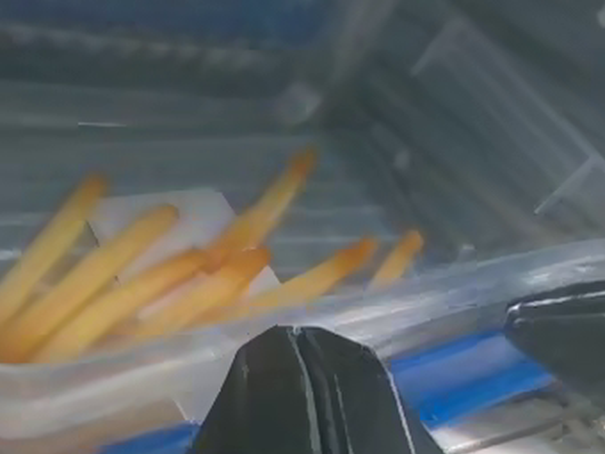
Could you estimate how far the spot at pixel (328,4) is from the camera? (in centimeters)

That's 37.7 cm.

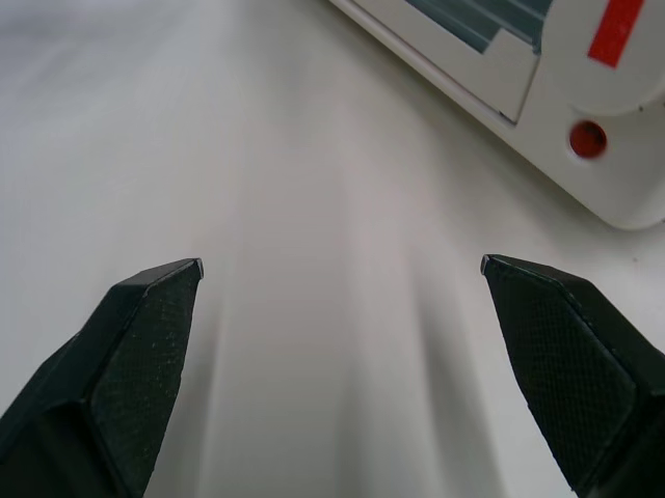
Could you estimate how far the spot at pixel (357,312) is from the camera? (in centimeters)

That's 15.5 cm.

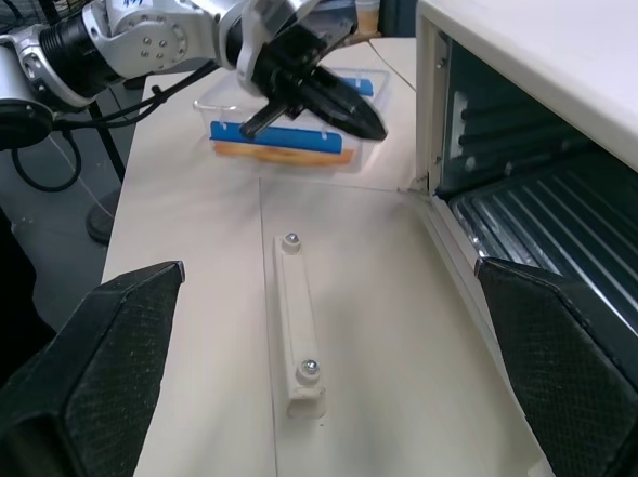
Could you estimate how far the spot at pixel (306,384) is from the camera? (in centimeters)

That's 24.7 cm.

